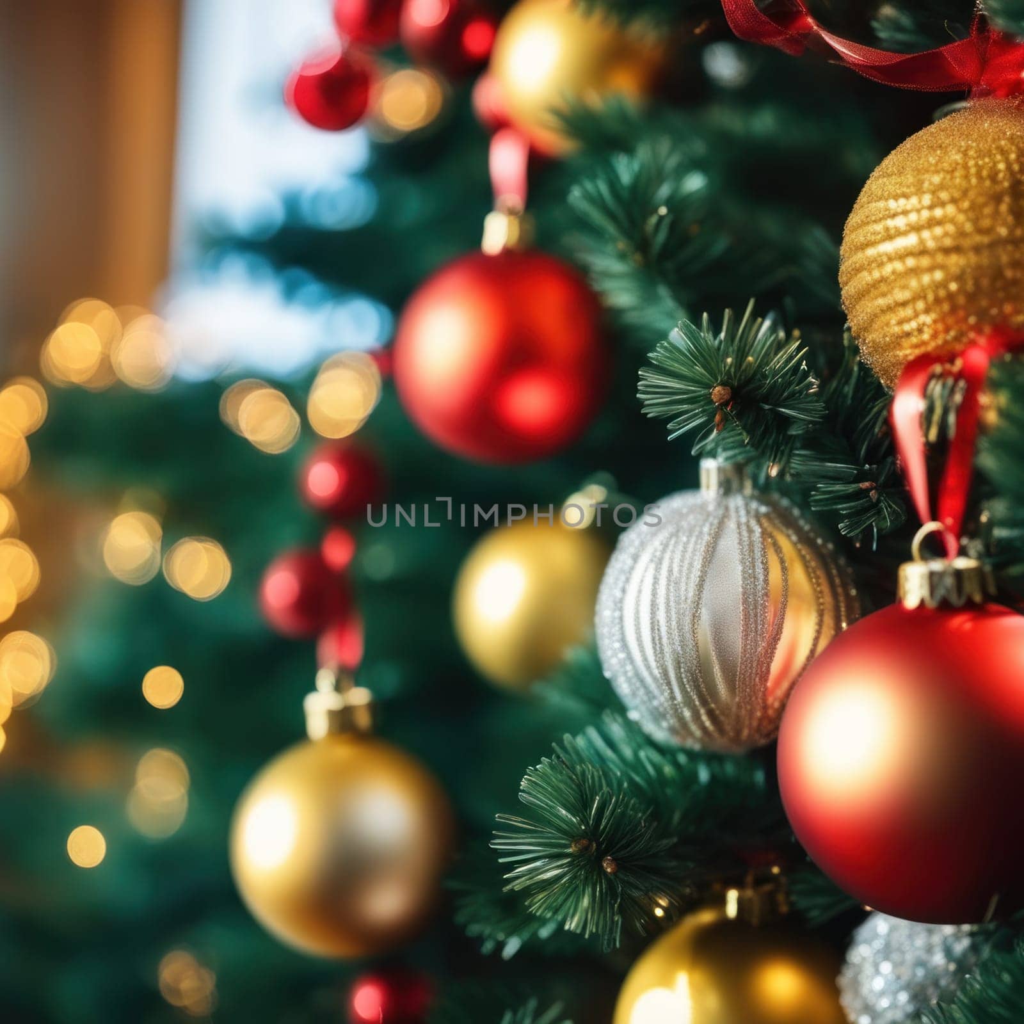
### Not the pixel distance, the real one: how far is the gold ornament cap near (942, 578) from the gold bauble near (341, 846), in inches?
Close to 8.9 inches.

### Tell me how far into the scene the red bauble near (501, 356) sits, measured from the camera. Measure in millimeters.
484 millimeters from the camera.

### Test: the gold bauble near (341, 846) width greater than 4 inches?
Nope

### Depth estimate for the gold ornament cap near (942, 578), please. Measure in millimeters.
I'd estimate 349 millimeters.

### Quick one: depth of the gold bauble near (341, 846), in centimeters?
The camera is 49.5 centimeters from the gold bauble near (341, 846).

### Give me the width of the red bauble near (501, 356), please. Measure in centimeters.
My estimate is 6.8 centimeters.

